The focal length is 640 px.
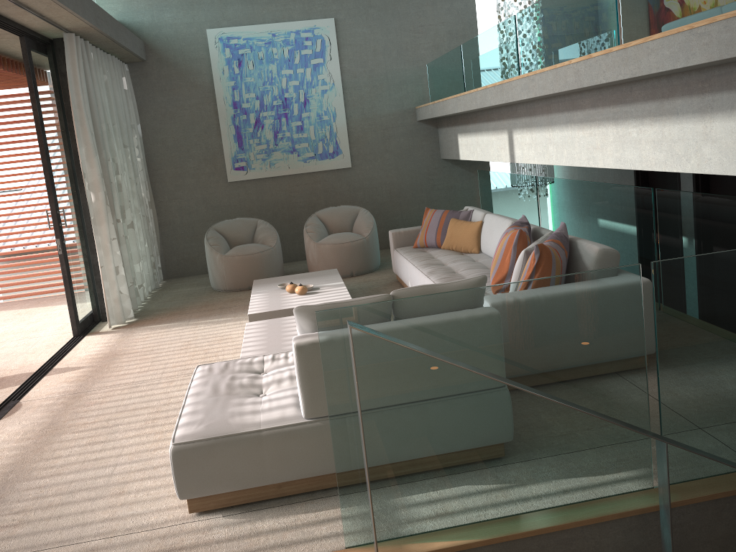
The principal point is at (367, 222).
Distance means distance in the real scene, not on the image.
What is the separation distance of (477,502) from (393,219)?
6.66 m

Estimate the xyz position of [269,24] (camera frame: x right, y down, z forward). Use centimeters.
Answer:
(-133, -267, 857)

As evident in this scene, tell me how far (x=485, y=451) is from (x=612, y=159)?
2648mm

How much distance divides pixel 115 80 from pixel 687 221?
20.7 ft

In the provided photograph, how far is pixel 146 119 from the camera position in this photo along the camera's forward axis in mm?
8519

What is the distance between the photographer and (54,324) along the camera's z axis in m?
6.98

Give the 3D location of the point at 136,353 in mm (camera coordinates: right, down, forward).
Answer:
(-2000, 1130, 5496)

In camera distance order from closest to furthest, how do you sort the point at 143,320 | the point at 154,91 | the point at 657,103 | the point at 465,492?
the point at 465,492, the point at 657,103, the point at 143,320, the point at 154,91

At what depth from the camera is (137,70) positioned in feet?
27.6

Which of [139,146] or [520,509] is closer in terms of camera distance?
[520,509]

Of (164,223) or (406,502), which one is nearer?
(406,502)

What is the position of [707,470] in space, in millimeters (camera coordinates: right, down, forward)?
(1460, 1065, 2731)

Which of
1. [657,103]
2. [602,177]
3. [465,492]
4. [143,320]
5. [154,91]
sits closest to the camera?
[465,492]

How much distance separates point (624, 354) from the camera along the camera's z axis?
2.61 meters

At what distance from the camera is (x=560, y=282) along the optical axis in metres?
2.54

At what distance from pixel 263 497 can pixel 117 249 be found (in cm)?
432

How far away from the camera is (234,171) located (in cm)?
873

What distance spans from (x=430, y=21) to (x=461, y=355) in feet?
23.7

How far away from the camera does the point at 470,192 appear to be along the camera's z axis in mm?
9268

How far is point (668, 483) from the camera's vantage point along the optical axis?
2.44m

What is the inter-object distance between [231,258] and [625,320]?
5.52m

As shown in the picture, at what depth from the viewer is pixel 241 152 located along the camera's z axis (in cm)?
871
